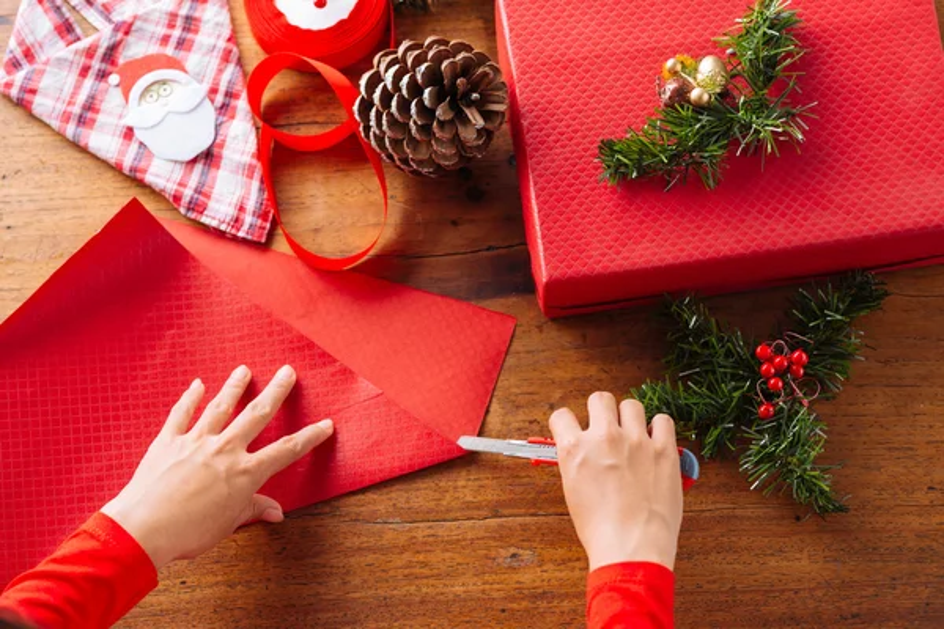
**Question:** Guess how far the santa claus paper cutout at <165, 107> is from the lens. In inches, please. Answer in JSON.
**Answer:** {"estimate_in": 38.1}

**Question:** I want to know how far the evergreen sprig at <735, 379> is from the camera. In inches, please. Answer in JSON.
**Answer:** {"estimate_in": 35.6}

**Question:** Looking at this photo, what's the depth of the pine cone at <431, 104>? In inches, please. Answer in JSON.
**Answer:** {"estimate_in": 34.3}

